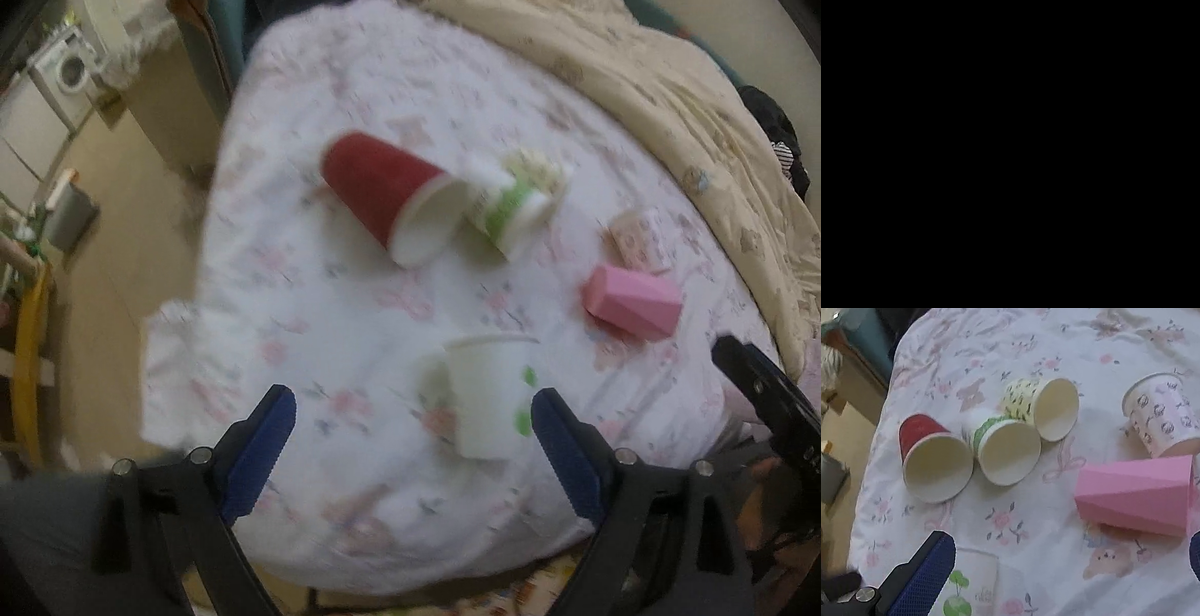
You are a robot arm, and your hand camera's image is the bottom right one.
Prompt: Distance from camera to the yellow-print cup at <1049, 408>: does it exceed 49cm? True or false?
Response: false

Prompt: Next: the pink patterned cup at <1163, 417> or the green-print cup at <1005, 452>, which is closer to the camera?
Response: the pink patterned cup

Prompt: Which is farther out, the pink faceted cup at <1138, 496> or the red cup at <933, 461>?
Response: the red cup

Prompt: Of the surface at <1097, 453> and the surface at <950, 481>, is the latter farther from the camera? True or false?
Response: true

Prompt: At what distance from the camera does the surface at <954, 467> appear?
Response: approximately 34.7cm

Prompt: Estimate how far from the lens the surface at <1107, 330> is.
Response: approximately 39.3cm

